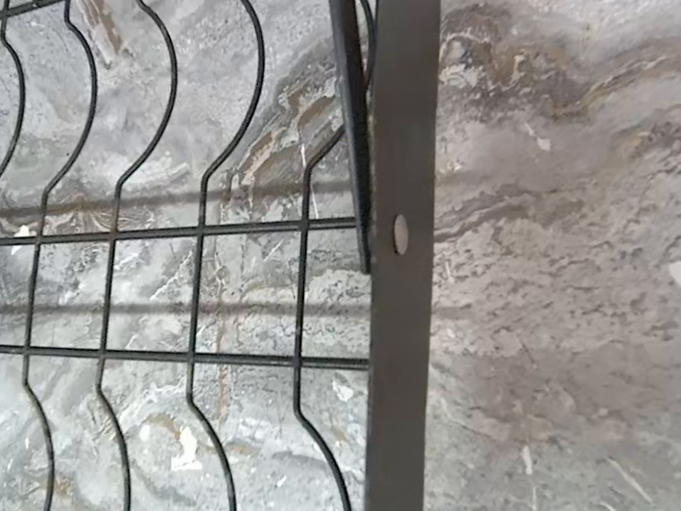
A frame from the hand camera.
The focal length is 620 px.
Operator: What distance is point <337, 194> from the camera at? Answer in a sentence.
Robot: Point <337, 194> sits about 7.9 in away.
Operator: I'd like the distance from the camera to point <4, 129>. Tell me briefly.
Robot: Looks like 10.5 in.
Operator: is point <216, 382> behind point <588, 436> depth-wise
Yes or no?
Robot: Yes
Operator: Which is closer: point <362, 175>, point <290, 224>? Tell me briefly.
Robot: Point <362, 175>, it seems.
Operator: Quick one: depth of point <218, 111>? Tell me briefly.
Robot: 8.7 in, roughly.
